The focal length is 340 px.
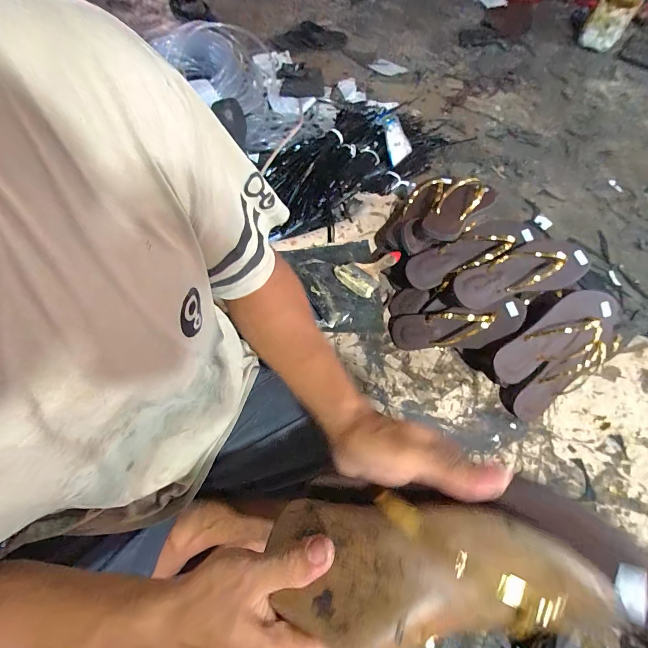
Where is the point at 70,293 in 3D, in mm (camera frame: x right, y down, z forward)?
(-130, -16, 173)

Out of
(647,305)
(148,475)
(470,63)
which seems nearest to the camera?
(148,475)

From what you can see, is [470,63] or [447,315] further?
[470,63]

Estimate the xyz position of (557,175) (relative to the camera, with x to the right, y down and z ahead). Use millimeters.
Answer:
(627, -399, 910)

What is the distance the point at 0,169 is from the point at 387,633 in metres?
0.308

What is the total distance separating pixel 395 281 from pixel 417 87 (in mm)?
721

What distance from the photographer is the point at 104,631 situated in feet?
0.783

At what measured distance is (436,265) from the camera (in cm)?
63.8

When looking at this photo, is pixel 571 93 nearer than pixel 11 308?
No

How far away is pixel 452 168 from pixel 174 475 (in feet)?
3.119

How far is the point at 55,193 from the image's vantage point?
0.517 feet

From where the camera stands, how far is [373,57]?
118.8cm

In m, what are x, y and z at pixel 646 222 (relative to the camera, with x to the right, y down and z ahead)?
(0.807, -0.253, 0.848)

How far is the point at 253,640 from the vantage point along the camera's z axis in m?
0.223

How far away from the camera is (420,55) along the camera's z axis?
1151 millimetres

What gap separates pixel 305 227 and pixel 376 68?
0.728 metres

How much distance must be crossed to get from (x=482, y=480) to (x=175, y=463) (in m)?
0.333

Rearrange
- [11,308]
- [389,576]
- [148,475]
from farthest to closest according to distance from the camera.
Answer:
[148,475] → [389,576] → [11,308]

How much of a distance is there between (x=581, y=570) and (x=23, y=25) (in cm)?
37.6

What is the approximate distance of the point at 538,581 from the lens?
0.196 metres

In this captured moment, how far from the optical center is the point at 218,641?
22.6 cm

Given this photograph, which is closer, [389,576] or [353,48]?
[389,576]

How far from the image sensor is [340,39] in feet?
3.964
